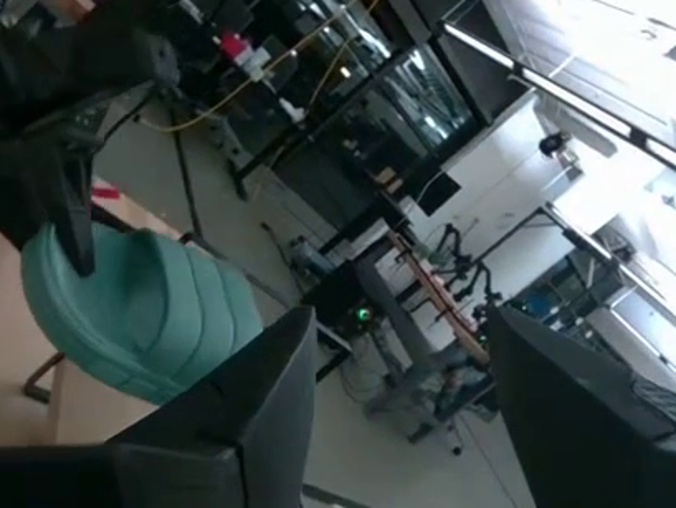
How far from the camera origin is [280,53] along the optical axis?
14.808ft

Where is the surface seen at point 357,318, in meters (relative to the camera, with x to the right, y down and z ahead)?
(0.145, 0.450, 3.815)

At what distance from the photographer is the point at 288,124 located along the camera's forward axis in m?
4.784

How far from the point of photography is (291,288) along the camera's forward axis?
413.2 cm

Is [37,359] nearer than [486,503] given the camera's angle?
Yes

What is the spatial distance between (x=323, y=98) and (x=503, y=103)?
5.687 feet

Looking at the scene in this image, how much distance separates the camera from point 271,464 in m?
0.074

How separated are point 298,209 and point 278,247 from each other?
24.62 inches

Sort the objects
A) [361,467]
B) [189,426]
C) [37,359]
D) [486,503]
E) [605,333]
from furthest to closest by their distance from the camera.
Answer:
[605,333], [486,503], [361,467], [37,359], [189,426]

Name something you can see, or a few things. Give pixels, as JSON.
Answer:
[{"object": "held slide", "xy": [138, 315]}]

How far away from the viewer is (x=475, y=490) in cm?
393.9

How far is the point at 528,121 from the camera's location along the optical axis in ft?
16.242

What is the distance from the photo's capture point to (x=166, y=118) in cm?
441.5

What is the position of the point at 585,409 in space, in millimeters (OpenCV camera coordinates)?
(32, 20, 68)

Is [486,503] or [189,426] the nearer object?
[189,426]

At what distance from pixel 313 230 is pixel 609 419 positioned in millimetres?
5098

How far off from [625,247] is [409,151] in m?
2.136

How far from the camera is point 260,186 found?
504.9cm
